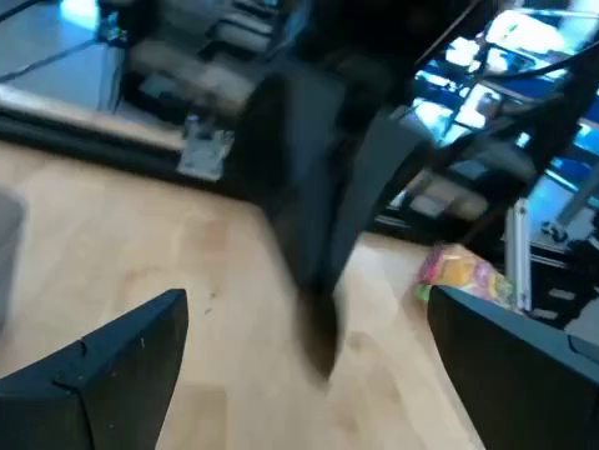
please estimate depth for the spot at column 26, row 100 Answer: about 52.0 cm
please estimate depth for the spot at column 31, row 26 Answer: about 372.7 cm
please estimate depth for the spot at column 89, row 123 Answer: about 51.6 cm
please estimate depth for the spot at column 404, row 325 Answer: about 40.5 cm
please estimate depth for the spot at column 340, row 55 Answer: about 17.4 cm
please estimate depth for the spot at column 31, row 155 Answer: about 42.6 cm
